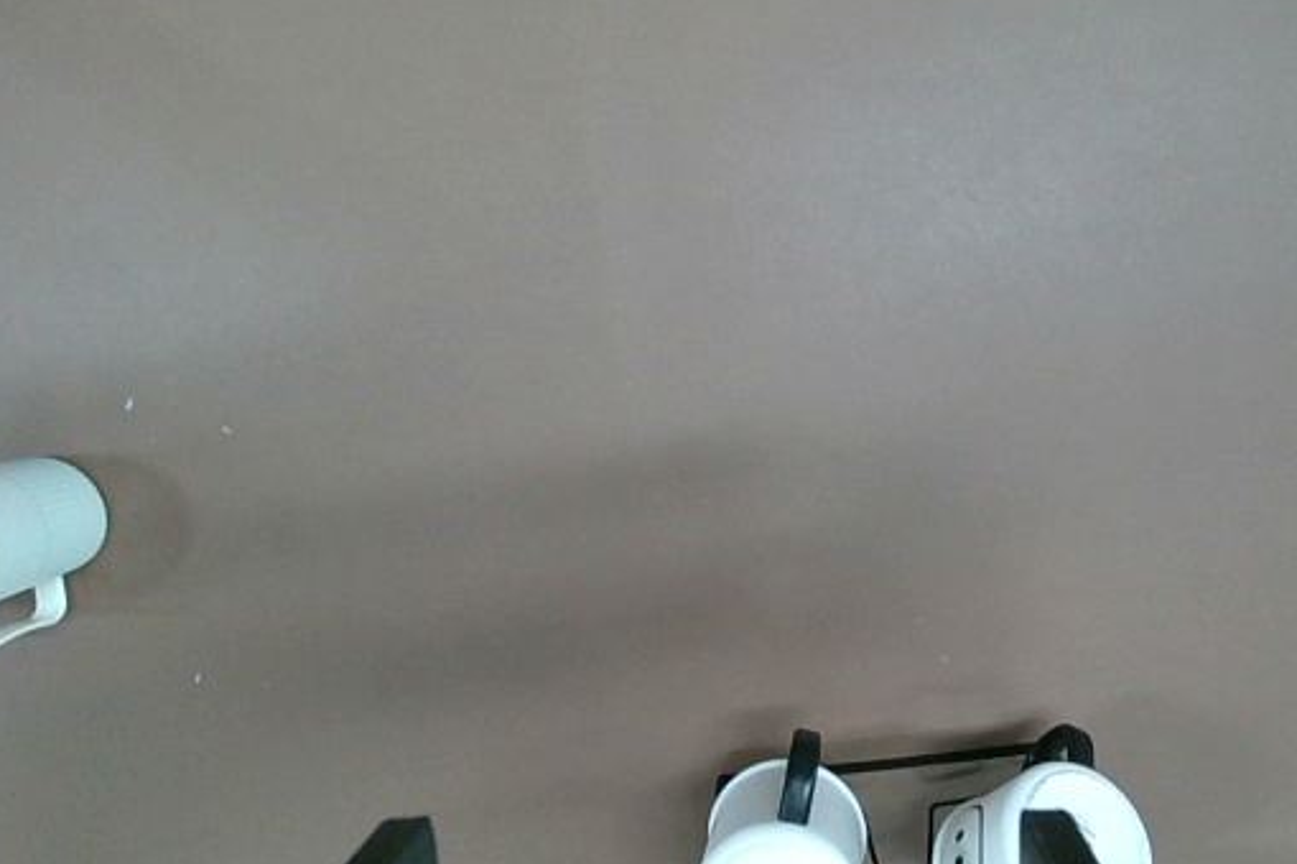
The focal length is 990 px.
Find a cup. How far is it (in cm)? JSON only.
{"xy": [31, 533], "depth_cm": 57.3}
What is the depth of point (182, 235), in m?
0.604
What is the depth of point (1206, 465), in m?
0.608
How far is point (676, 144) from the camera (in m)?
0.584
